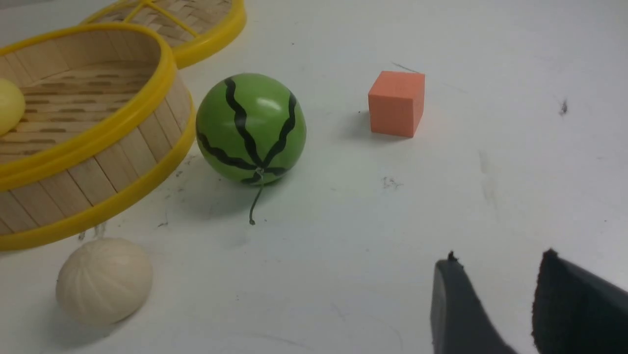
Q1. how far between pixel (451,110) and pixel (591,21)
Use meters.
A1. The Euclidean distance from pixel (451,110) to pixel (591,21) measures 0.180 meters.

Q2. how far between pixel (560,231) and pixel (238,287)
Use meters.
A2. The Euclidean distance from pixel (560,231) to pixel (238,287) measures 0.195 meters.

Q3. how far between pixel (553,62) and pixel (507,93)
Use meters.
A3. The Euclidean distance from pixel (553,62) to pixel (507,93) measures 0.057 meters.

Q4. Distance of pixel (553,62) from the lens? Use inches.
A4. The distance from the camera to pixel (553,62) is 15.0 inches.

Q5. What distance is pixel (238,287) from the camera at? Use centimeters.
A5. The depth of pixel (238,287) is 27.3 centimeters.

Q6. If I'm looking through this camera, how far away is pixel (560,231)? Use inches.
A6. The distance between the lens and pixel (560,231) is 10.4 inches.

